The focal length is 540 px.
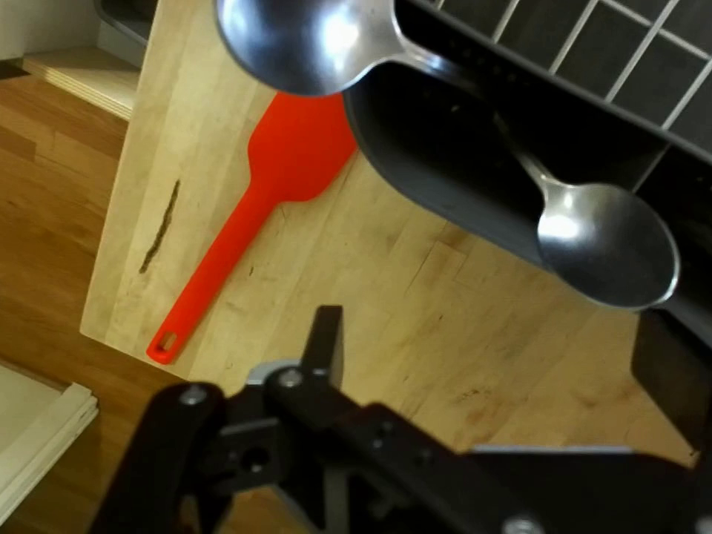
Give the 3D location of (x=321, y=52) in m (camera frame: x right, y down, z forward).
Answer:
(-0.009, -0.056, 0.142)

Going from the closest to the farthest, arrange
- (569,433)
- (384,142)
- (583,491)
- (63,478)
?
(583,491) < (384,142) < (569,433) < (63,478)

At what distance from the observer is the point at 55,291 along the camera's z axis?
5.221ft

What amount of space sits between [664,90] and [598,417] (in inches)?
9.45

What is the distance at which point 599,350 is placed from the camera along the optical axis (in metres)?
0.36

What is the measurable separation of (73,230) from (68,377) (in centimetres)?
52.2

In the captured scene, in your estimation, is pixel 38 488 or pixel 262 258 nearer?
pixel 262 258

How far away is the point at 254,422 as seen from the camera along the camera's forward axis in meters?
0.11

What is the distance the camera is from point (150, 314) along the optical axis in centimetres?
41.5

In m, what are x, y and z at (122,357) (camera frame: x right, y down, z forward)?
(-0.697, 0.272, 1.663)

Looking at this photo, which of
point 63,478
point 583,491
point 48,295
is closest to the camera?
point 583,491

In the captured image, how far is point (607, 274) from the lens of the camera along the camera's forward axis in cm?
16.1

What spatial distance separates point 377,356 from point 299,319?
0.207ft

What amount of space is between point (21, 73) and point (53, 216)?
45.52 inches

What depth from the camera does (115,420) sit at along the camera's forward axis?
1785 millimetres

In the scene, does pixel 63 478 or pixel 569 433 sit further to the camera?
pixel 63 478

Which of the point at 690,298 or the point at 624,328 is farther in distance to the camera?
the point at 624,328

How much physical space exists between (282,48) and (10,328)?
186.5 centimetres

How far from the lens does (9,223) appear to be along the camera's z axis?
1515 millimetres

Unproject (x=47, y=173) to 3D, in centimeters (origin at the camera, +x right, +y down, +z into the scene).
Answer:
(-78.2, -23.8, 142.5)

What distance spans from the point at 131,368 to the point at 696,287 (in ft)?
5.58

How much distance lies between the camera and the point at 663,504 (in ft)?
0.26

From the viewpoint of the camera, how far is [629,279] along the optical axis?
157 millimetres
